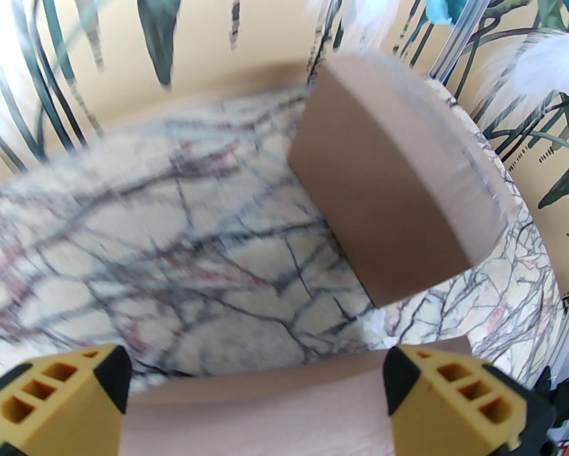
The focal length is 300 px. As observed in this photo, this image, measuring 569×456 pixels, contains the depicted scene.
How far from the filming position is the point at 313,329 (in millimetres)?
305

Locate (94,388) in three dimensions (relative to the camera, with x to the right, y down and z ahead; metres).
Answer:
(-0.048, 0.050, 0.065)

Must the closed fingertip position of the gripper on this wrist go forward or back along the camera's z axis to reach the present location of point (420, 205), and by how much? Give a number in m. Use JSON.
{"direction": "forward", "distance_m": 0.117}

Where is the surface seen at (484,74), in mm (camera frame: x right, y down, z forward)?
(553, -352, 478)

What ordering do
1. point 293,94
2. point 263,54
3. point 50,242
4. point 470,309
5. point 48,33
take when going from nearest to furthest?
point 48,33 < point 50,242 < point 470,309 < point 263,54 < point 293,94

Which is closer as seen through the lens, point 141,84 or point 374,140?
point 374,140

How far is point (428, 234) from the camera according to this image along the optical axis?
20.9 centimetres

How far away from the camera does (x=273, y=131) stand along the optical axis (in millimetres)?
420

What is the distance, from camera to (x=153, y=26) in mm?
293

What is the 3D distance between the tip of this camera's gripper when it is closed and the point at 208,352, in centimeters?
21.7

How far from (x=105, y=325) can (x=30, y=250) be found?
15.3cm

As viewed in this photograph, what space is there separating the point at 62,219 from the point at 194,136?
0.710 ft

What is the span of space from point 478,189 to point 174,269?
0.314m

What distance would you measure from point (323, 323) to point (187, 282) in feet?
0.514

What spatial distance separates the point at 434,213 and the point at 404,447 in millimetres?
176

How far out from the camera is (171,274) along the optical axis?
0.314 meters

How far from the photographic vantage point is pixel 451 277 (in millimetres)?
197

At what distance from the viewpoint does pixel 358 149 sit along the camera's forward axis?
0.254 metres

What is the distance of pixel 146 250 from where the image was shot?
0.323 meters

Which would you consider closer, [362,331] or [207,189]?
[362,331]

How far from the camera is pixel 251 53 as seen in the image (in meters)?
0.404

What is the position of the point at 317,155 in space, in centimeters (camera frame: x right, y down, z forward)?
(6.5, -7.0, 31.9)

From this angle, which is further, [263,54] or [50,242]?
[263,54]

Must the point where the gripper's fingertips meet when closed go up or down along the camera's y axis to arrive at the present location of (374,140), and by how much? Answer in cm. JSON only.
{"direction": "up", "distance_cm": 11.1}

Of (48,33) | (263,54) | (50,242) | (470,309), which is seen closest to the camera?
(48,33)

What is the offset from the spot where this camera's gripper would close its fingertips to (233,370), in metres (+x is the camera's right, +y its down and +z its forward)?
(-0.020, 0.111, 0.186)

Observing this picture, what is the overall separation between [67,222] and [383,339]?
0.418 metres
